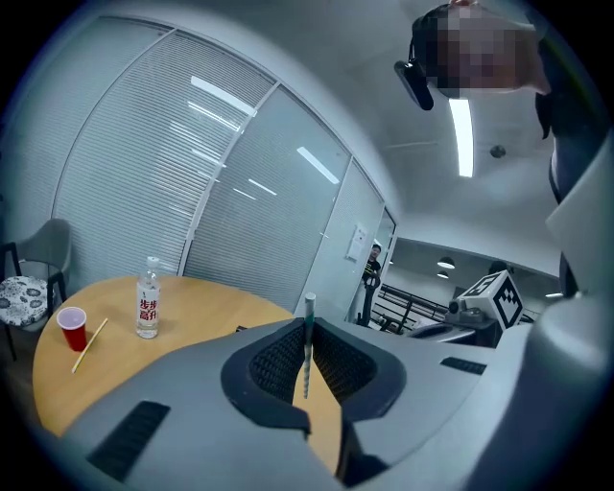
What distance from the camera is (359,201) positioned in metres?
1.762

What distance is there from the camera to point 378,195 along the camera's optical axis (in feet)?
6.766

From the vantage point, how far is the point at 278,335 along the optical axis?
0.083 metres

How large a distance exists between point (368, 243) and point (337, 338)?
223.8 cm

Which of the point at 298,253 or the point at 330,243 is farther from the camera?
the point at 330,243

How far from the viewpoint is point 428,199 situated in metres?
2.651

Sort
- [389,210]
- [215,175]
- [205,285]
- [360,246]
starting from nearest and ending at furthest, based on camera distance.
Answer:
[205,285] → [215,175] → [360,246] → [389,210]

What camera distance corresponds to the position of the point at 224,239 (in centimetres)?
90.9

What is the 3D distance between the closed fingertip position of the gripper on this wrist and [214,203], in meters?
0.996

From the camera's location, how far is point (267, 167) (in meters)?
0.982

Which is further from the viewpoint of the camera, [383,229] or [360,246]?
[383,229]

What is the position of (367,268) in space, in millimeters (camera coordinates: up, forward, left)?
(-335, 2247, -1001)

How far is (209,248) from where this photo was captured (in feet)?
2.829

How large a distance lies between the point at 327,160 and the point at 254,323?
58.30 inches

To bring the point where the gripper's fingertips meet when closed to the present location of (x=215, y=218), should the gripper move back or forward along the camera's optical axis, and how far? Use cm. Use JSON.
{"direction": "forward", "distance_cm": 74.0}

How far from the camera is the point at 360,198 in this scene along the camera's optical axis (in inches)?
69.43

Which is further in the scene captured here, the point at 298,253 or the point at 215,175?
the point at 298,253

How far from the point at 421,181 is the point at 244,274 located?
374.6 cm

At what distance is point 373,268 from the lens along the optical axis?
7.344ft

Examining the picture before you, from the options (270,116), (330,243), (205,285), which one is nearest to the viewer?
(205,285)

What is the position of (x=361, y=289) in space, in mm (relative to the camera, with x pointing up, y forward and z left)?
(-700, 2298, -917)

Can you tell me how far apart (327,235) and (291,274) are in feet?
1.841

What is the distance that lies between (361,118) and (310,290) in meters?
2.353

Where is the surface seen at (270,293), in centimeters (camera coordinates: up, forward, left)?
(-40.9, 122.1, 32.0)

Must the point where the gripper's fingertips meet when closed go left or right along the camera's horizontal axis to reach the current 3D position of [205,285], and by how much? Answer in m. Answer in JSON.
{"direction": "left", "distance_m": 0.576}

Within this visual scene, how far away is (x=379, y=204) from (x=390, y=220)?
2.411 ft

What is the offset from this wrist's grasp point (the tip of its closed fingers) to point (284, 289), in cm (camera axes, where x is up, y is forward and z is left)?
(-33.4, 119.9, 21.3)
